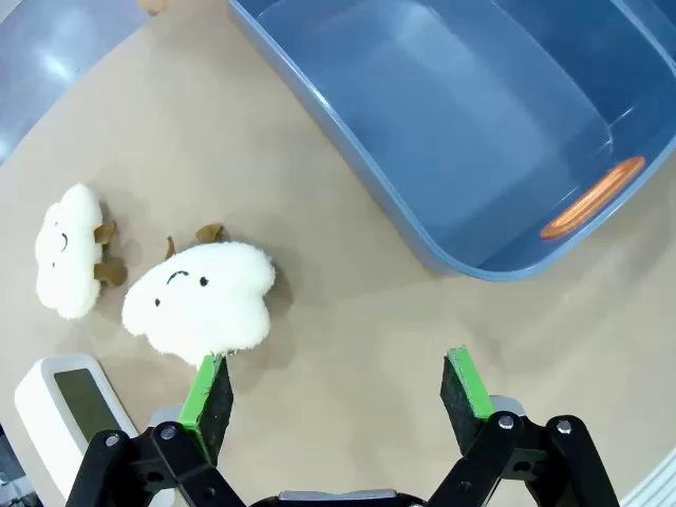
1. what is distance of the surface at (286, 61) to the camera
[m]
Approximately 0.164 m
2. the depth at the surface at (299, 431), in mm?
Approximately 239 mm
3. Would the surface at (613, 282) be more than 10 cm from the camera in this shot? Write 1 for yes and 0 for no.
1
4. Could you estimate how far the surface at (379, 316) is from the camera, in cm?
Approximately 24.1 cm
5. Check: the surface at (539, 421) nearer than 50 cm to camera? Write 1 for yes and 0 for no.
1
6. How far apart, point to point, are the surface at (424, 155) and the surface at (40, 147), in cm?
Approximately 36.5 cm
